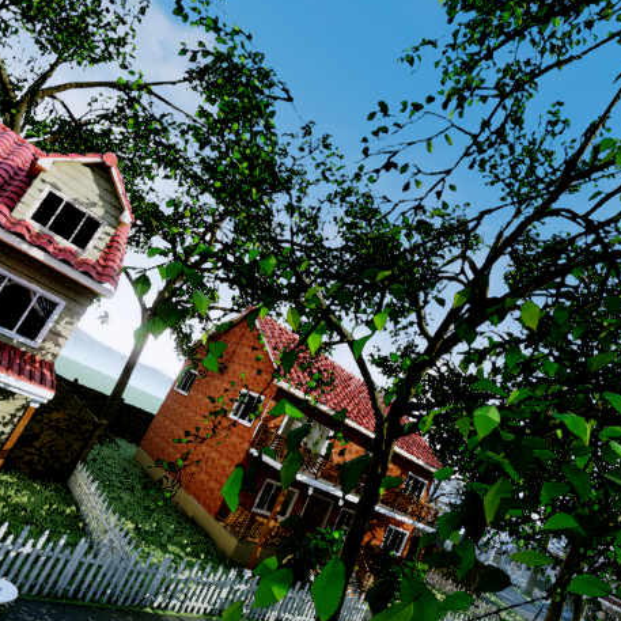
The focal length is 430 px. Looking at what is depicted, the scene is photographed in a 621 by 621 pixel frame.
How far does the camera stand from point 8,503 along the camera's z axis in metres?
11.5

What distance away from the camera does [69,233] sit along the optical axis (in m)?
17.0

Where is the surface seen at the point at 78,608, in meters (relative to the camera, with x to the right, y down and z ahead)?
(-4.75, 6.13, 8.67)

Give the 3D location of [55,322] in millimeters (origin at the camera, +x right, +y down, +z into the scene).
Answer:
(-6723, 383, 11760)

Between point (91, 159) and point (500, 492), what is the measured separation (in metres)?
13.2

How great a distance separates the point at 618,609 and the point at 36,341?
57451 mm

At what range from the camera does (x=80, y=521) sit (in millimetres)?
12739

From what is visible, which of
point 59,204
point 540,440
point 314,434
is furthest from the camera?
point 314,434

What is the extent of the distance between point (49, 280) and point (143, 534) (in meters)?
8.46

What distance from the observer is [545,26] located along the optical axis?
16.3ft

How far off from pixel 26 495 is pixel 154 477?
30.6 ft

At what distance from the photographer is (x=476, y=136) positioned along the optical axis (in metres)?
4.97

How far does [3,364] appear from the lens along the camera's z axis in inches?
386

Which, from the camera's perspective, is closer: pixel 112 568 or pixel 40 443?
pixel 112 568

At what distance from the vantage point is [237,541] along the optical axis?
15.0 metres

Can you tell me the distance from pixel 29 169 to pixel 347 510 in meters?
18.7

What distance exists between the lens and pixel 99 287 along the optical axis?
11928 mm

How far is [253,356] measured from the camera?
2086 cm

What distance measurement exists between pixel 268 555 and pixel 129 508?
17.9 feet

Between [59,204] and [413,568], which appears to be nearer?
[59,204]

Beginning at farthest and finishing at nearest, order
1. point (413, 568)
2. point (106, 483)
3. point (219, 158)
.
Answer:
point (413, 568) → point (106, 483) → point (219, 158)

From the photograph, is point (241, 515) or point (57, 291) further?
point (241, 515)

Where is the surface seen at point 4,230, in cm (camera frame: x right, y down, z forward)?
(-718, -183, 1070)
